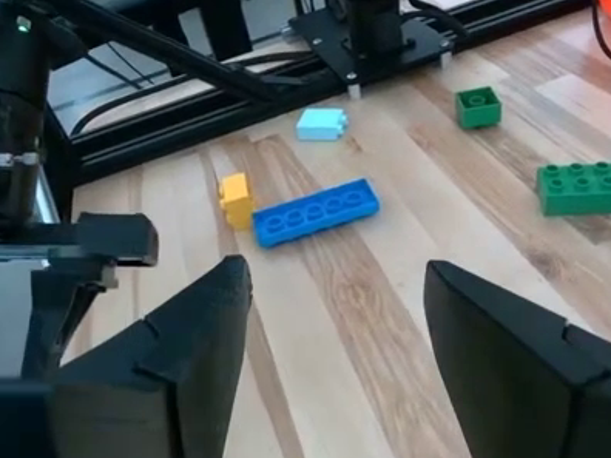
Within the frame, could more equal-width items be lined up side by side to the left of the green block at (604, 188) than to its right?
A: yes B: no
A
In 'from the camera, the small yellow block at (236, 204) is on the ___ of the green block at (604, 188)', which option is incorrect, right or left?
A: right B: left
A
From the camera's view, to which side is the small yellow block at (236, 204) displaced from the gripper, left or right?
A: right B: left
B
